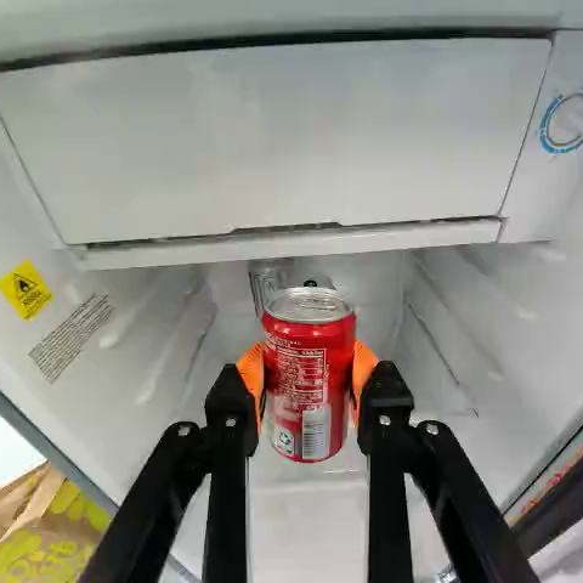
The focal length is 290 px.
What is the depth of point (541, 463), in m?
0.273
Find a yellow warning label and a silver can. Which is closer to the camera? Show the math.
Yellow warning label: at (24, 289), depth ≈ 18.9 cm
Silver can: at (266, 282), depth ≈ 43.1 cm
Compare the depths: 18.9 < 43.1
Closer to the camera: yellow warning label
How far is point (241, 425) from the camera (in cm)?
12.5
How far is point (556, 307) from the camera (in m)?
0.238
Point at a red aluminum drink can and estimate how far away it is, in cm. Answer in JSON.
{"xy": [309, 381], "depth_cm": 16.9}
